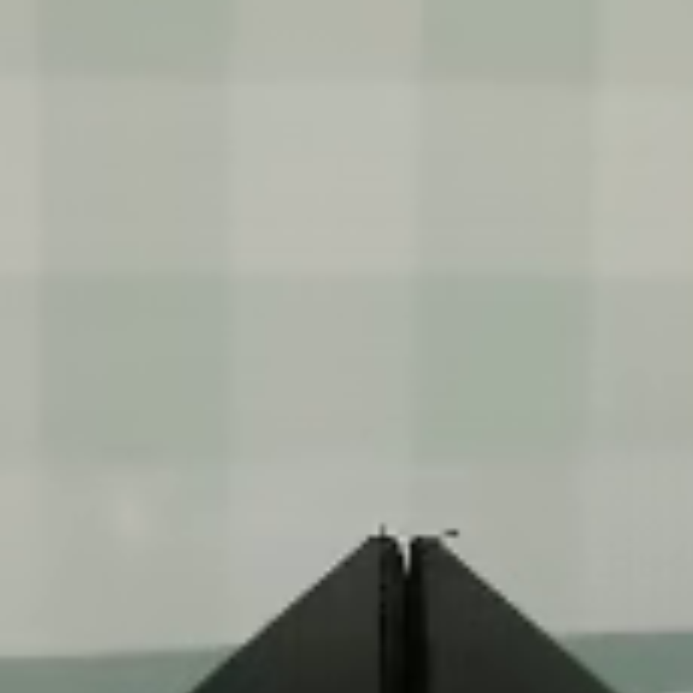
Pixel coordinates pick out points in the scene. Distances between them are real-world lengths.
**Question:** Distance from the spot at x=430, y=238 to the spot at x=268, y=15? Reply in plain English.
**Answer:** I'd say 57 mm.

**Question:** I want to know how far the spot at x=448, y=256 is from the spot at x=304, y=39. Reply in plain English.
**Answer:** Somewhere around 55 mm.

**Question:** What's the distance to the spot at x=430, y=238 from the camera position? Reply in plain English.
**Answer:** About 311 mm from the camera.

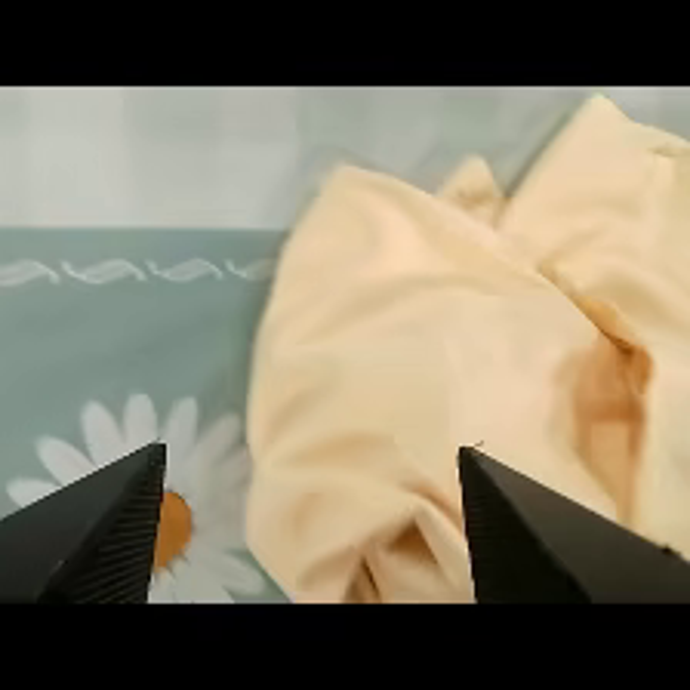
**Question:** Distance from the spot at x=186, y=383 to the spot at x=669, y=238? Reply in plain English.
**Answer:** I'd say 303 mm.

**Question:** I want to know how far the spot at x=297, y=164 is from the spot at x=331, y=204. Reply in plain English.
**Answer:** Somewhere around 24 mm.

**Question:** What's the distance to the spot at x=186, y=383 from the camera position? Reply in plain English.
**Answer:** About 319 mm from the camera.

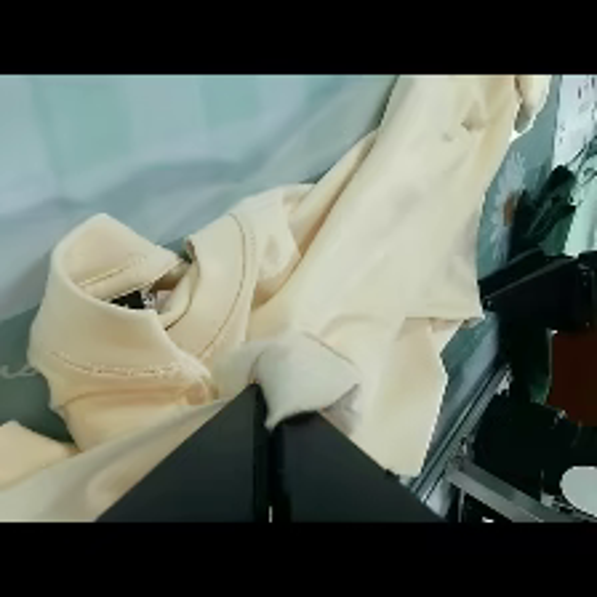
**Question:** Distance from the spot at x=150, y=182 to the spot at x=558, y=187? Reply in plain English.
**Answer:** I'd say 690 mm.

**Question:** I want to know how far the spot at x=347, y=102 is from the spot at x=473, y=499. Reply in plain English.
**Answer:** Somewhere around 481 mm.

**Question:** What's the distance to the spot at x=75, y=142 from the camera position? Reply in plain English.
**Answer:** About 218 mm from the camera.

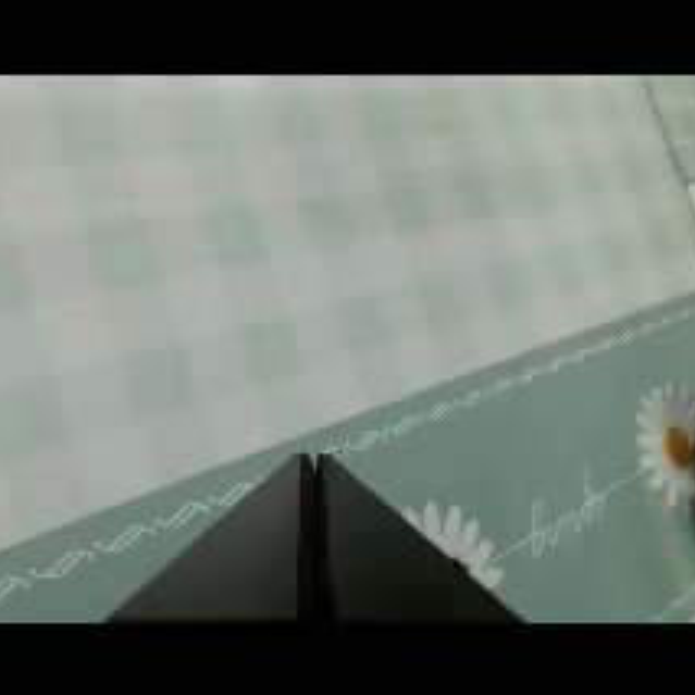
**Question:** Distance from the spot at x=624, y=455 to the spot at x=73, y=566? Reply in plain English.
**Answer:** I'd say 452 mm.

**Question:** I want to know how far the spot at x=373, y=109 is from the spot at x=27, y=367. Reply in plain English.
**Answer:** Somewhere around 325 mm.

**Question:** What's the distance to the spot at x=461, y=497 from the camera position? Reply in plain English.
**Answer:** About 543 mm from the camera.

